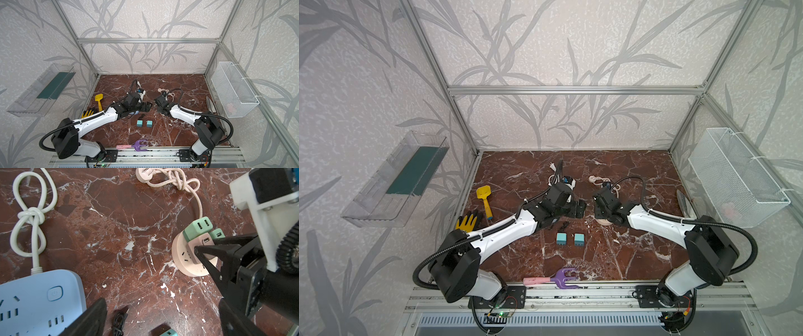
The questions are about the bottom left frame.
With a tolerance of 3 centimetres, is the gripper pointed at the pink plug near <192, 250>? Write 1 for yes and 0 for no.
0

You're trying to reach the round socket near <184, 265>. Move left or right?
right

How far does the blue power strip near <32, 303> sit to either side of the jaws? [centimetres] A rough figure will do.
left by 16 centimetres

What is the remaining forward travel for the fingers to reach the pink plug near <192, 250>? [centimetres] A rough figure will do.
about 12 centimetres

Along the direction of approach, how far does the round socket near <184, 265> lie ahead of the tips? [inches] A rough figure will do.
about 5 inches

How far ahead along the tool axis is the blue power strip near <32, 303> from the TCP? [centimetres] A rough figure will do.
about 4 centimetres

